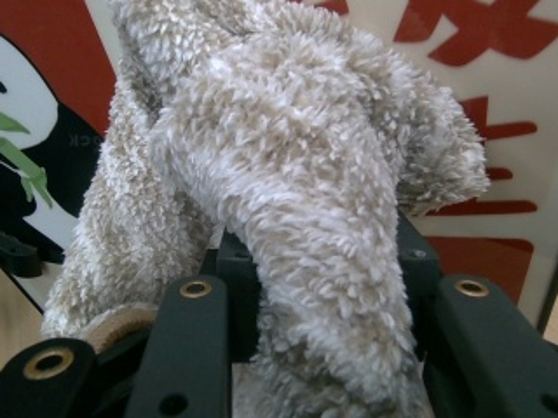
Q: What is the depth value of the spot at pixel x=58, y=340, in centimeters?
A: The spot at pixel x=58, y=340 appears at a camera distance of 6.3 cm.
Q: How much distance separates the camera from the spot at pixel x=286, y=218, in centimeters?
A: In this image, the depth of the spot at pixel x=286, y=218 is roughly 7.4 cm.
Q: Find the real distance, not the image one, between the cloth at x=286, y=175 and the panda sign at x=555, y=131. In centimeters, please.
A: Between the cloth at x=286, y=175 and the panda sign at x=555, y=131, the distance is 8.2 cm.
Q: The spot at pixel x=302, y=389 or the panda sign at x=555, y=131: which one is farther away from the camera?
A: Between the spot at pixel x=302, y=389 and the panda sign at x=555, y=131, the greater distance from the camera belongs to the panda sign at x=555, y=131.
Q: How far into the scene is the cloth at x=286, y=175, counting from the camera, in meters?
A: The distance between the lens and the cloth at x=286, y=175 is 0.077 m.
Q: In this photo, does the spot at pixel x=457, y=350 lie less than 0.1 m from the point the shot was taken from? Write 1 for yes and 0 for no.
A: 1
